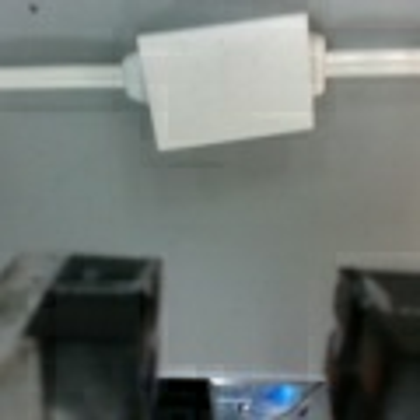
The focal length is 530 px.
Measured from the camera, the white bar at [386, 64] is 14.8 centimetres away.
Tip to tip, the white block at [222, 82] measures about 4.4 centimetres.
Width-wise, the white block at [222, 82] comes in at 3.0 centimetres.
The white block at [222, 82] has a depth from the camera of 14.2 centimetres.
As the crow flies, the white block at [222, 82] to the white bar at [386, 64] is 4.6 centimetres.
